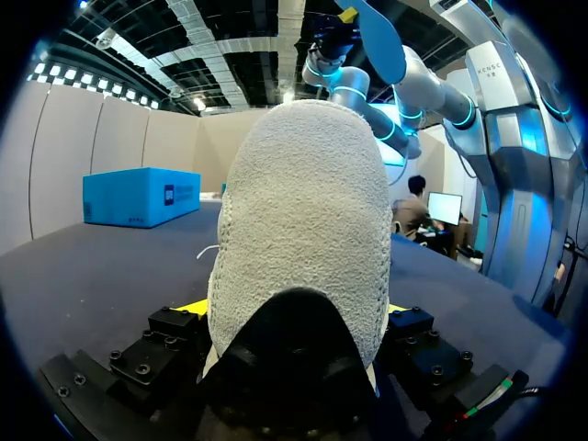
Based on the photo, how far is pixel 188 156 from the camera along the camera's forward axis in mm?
2417

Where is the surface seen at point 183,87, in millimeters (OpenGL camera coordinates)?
(-3644, 4588, -4509)

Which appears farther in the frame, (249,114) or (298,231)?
(249,114)

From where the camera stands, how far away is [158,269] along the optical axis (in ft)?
0.631

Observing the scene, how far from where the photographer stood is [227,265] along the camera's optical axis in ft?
0.215

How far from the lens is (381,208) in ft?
0.228

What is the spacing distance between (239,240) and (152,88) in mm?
7596

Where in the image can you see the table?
[100,267]

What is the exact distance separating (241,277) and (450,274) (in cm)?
32.1

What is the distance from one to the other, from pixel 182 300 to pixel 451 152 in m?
3.363

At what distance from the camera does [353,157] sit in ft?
0.223

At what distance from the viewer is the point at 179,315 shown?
6.7 cm

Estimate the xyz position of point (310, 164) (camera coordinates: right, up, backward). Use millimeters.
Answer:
(6, 21, -66)

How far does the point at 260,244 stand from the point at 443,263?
0.365 metres

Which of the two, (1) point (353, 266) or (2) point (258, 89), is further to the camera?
(2) point (258, 89)

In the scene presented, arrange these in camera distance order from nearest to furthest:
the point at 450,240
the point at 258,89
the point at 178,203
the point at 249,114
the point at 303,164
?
the point at 303,164
the point at 178,203
the point at 450,240
the point at 249,114
the point at 258,89

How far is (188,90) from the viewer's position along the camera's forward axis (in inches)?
181.05

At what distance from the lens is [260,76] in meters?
4.532
